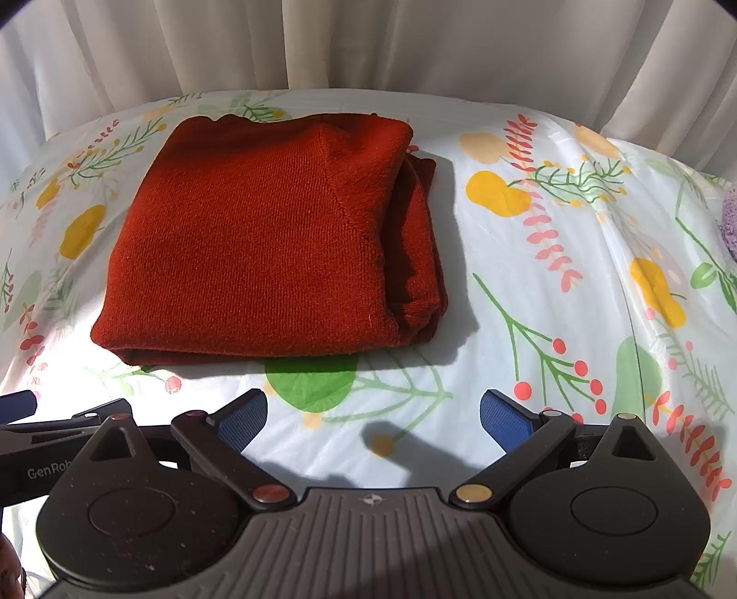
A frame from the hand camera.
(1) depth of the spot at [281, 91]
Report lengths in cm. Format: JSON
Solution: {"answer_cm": 36.7}
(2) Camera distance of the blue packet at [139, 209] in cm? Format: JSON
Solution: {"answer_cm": null}
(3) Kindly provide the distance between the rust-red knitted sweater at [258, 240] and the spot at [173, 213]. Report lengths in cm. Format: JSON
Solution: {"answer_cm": 7.1}
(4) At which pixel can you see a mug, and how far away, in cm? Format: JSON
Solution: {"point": null, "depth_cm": null}
